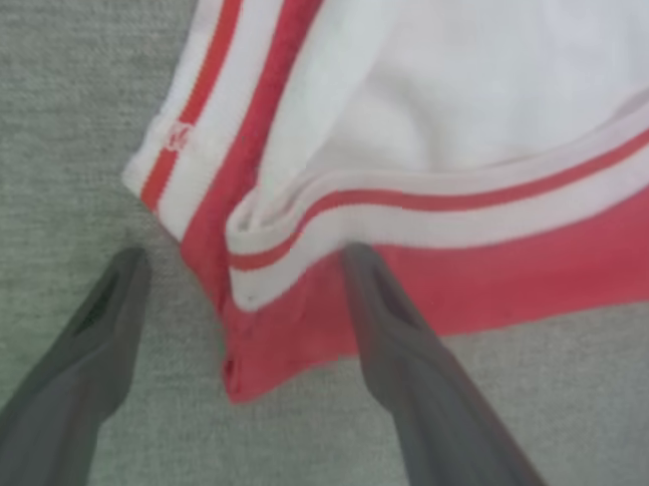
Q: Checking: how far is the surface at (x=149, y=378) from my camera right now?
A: About 4.0 inches
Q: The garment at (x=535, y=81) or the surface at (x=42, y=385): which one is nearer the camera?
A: The surface at (x=42, y=385)
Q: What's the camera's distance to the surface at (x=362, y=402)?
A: About 4.8 inches
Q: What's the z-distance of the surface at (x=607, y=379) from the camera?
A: About 6.1 inches
